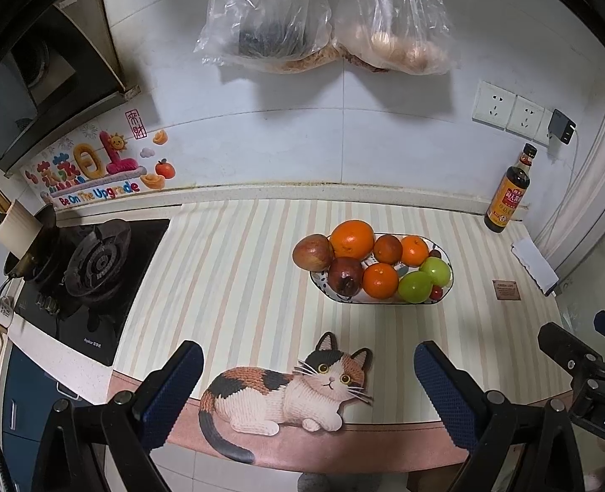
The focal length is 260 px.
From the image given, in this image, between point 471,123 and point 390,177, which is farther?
point 390,177

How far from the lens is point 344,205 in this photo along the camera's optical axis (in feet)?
1.96

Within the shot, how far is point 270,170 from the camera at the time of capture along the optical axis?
22.63 inches

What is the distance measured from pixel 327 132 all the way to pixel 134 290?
535mm

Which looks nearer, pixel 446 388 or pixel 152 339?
pixel 446 388

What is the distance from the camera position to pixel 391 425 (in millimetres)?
300

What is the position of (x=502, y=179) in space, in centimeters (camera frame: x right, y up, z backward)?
(48.7, 17.5, -47.5)

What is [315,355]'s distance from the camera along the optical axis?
1.263 feet

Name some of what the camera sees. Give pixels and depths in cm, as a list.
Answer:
- black gas hob [95,276]: 49.3 cm
- cat mat [288,391]: 35.0 cm

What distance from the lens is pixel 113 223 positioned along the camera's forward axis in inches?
22.45

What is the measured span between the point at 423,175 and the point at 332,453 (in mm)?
573

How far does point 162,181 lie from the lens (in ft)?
2.02

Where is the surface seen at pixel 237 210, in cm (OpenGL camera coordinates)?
(-15.9, 8.7, -61.2)

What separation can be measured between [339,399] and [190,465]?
3.487ft

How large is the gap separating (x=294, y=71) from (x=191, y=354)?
0.42 metres

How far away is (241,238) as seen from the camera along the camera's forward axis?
0.55 metres

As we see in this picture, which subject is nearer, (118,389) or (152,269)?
(118,389)

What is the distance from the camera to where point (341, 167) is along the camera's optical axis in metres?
0.55
